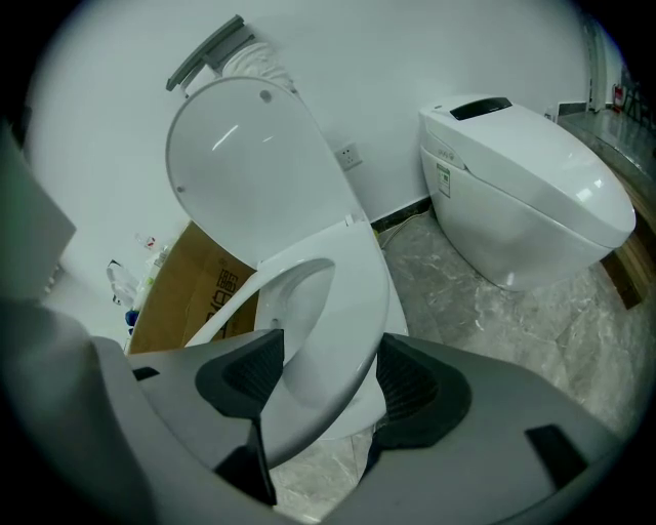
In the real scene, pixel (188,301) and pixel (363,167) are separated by 78.0 centimeters, point to point.
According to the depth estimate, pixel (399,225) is 79.4 centimeters from the camera.
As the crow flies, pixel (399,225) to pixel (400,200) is 14.6 centimeters.
